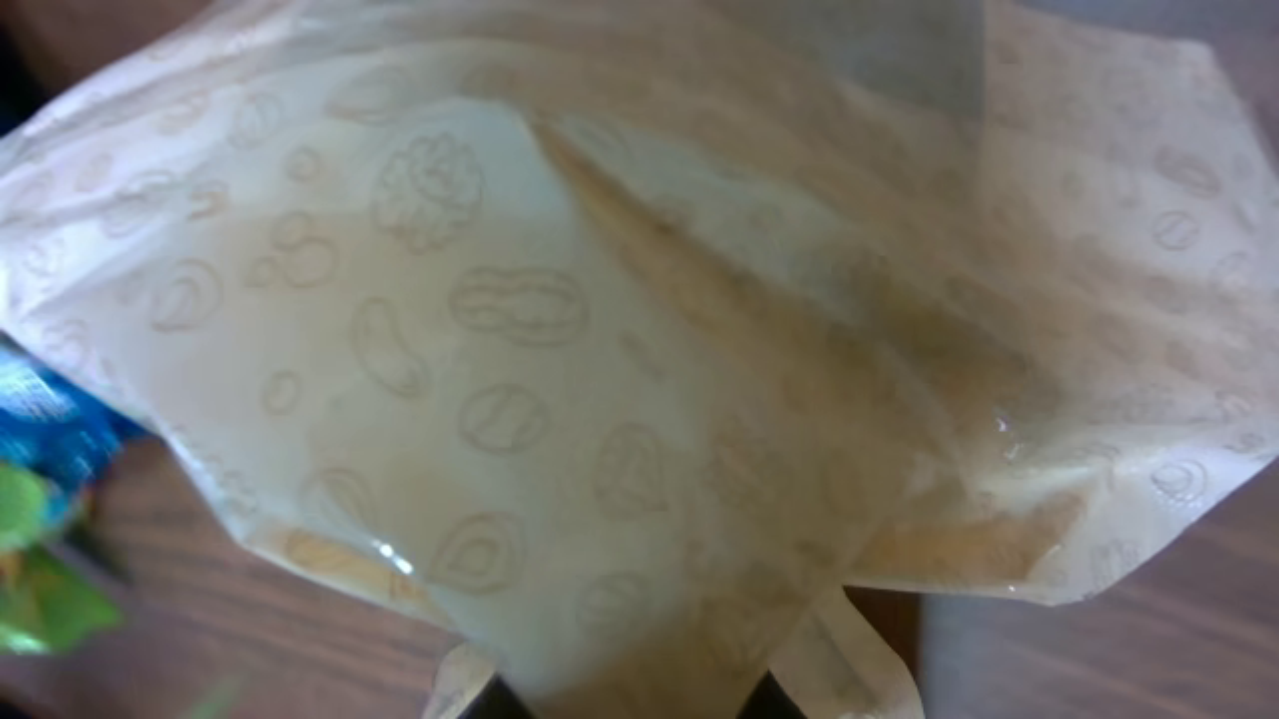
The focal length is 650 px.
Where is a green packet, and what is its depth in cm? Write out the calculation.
Pixel: (54, 610)
Endpoints: (60, 562), (60, 650)
Size in the image = 650 - 562 = 88 px
True size ≈ 3.2 cm
Distance from the camera = focal length × true size / size in the image = 650 × 3.2 / 88 = 23.6 cm
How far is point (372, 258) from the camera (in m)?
0.07
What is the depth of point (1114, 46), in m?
0.09
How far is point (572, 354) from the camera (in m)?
0.07
